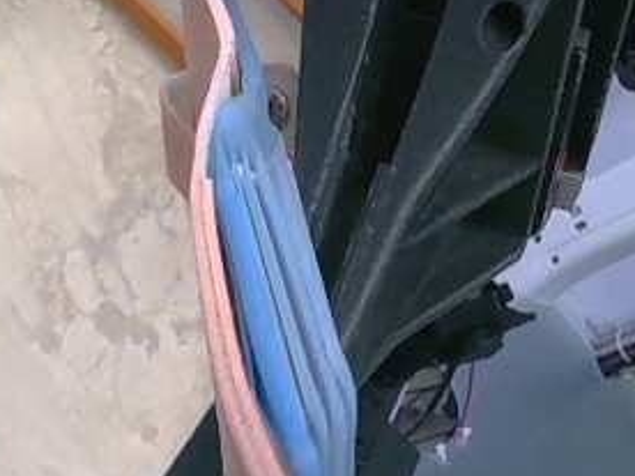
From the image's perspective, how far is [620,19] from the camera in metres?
0.205

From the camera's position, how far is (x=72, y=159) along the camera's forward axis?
612 mm

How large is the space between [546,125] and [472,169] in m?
0.019

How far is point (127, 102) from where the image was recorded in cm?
67.0

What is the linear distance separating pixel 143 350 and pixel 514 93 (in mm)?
420

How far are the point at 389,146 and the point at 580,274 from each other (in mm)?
427

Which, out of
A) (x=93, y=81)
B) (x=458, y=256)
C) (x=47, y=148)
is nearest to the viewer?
(x=458, y=256)

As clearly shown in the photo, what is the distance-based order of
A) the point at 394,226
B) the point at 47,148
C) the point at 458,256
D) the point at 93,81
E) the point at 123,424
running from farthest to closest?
the point at 93,81 → the point at 47,148 → the point at 123,424 → the point at 458,256 → the point at 394,226

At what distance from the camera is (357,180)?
7.38 inches

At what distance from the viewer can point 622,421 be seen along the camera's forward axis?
0.938 meters

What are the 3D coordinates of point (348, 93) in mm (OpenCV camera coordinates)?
(6, -28, 181)

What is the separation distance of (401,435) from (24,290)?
308 millimetres

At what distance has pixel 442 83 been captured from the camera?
0.177 metres

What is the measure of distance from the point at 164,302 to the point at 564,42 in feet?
1.474

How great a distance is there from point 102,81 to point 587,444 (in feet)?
1.865

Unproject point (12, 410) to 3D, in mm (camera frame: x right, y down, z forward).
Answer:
(-170, 97, 497)

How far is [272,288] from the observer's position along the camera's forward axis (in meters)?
0.123

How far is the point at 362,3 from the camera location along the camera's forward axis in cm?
18.2

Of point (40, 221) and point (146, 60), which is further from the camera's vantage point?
point (146, 60)

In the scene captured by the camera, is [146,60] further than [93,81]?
Yes

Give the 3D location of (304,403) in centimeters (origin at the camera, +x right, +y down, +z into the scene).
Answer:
(-0.2, 2.3, 12.0)

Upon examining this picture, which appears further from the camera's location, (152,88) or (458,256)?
(152,88)

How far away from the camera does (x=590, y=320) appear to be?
3.180ft
